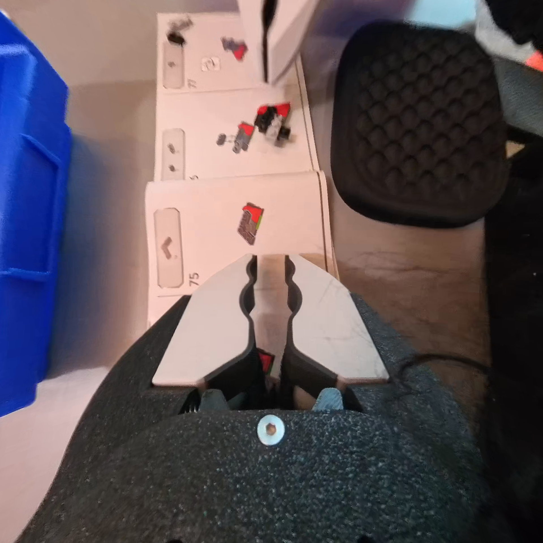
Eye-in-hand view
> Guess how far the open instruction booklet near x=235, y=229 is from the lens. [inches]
The camera is 6 inches from the open instruction booklet near x=235, y=229.
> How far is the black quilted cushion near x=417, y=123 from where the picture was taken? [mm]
Around 169 millimetres.
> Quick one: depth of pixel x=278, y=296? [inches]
It's 6 inches away.
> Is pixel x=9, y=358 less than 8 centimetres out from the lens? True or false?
false
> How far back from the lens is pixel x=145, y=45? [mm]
About 206 millimetres.
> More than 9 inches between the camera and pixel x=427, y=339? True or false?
false
